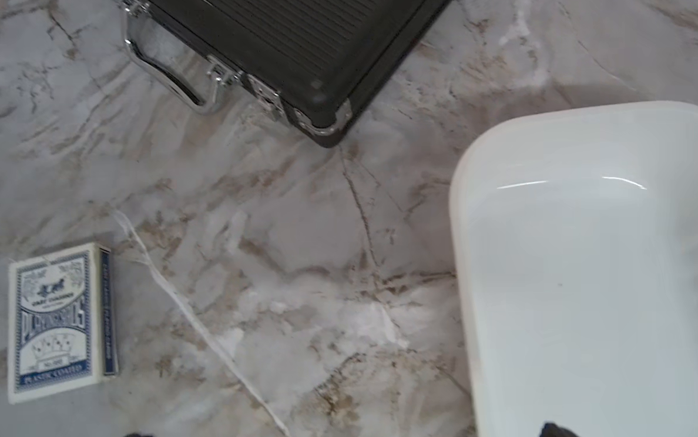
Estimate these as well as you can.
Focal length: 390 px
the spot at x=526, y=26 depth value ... 31.4 cm
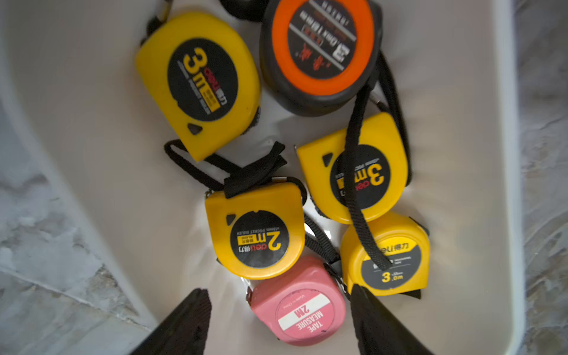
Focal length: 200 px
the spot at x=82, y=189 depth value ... 7.5 cm
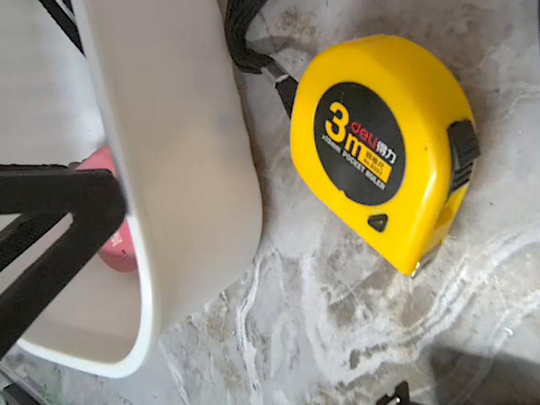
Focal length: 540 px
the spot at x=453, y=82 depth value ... 14.0 cm
